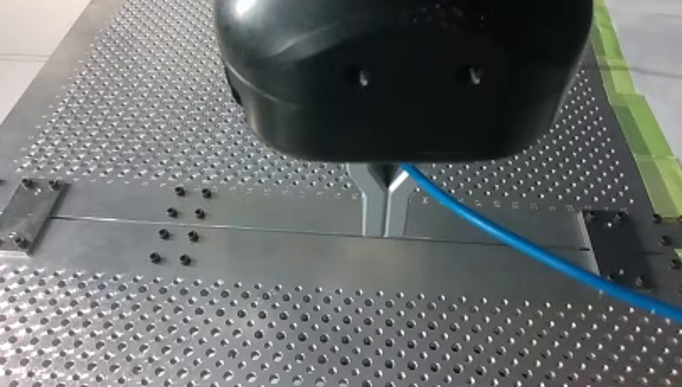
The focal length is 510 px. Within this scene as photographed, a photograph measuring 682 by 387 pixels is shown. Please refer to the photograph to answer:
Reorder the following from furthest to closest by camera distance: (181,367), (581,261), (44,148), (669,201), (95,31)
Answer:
(95,31) > (44,148) > (669,201) > (581,261) > (181,367)

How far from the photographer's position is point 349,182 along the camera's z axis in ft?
1.938

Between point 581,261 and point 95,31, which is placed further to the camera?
point 95,31

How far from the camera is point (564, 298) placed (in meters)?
0.493

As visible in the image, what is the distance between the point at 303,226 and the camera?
548mm

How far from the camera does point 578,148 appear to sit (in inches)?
24.82

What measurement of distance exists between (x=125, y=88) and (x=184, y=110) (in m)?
0.098

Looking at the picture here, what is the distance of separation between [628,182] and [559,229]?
0.120 metres

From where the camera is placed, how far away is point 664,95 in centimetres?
70.3

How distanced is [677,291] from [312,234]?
0.368 m

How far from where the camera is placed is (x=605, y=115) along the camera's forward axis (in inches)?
26.47

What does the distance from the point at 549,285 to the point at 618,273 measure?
0.235ft

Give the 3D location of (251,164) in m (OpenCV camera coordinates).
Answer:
(-0.106, -0.035, 0.608)

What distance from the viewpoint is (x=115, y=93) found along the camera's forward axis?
69.3cm

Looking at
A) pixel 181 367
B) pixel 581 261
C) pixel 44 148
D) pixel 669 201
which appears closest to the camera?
pixel 181 367

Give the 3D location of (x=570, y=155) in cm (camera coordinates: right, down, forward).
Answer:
(27.8, -4.6, 62.3)

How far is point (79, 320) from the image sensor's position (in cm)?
47.4

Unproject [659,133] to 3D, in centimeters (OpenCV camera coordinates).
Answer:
(40.4, -7.6, 65.1)

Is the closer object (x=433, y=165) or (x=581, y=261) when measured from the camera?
(x=581, y=261)

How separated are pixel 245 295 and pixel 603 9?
0.749 m

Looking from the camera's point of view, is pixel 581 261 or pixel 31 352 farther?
pixel 581 261

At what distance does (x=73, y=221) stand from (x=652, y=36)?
0.853m

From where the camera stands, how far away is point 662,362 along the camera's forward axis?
1.484 feet
